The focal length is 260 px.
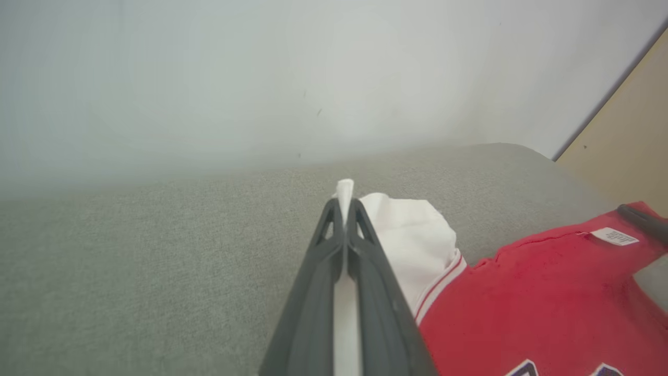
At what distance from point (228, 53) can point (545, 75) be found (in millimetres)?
860

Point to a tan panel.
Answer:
[631,141]

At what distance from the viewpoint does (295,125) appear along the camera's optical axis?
45.9 cm

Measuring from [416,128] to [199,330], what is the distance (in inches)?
23.31

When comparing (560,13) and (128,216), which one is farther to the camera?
(560,13)

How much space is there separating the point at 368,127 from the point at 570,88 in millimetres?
808

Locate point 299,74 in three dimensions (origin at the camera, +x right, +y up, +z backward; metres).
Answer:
(-0.056, 0.203, -0.404)

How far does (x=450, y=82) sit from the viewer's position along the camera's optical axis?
0.562 metres

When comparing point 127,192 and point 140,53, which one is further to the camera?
point 140,53

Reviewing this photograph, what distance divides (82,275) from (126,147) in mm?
261

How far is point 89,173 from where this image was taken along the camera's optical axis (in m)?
0.351

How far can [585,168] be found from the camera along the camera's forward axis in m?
1.071

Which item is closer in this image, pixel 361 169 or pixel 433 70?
pixel 361 169

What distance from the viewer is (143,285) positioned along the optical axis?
0.171 metres

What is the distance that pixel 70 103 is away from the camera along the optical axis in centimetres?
29.5

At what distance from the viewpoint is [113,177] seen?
0.371 meters

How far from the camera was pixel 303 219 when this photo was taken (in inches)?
10.29

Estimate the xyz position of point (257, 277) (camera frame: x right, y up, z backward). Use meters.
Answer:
(-0.060, -0.061, -0.196)
